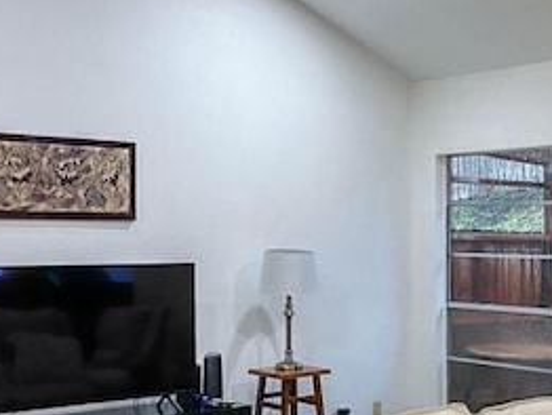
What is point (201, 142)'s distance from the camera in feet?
19.9

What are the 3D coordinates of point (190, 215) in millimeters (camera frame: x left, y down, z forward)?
(483, 53, 6021)

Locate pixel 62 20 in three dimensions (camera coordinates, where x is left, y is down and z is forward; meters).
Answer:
(1.10, -0.97, 5.60)

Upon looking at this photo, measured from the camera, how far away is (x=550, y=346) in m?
6.12

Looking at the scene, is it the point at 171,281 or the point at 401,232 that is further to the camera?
the point at 401,232

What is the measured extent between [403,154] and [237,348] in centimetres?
187

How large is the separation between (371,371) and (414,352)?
39 cm

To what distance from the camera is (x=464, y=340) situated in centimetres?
680

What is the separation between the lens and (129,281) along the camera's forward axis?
5.52 metres

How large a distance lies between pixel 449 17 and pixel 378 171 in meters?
1.26

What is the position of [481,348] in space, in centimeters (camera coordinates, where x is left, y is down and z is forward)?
(-135, 92, 665)

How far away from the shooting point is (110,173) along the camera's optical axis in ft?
18.7

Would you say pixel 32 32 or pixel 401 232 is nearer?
pixel 32 32

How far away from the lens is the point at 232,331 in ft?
20.1

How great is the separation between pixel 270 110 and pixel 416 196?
1.31m

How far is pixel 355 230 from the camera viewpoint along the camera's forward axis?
6.78 metres

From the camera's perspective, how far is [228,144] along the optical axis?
6.20m

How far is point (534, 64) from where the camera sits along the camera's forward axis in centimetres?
618

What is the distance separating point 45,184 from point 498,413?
3490 millimetres

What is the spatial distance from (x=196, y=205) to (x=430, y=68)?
187 centimetres
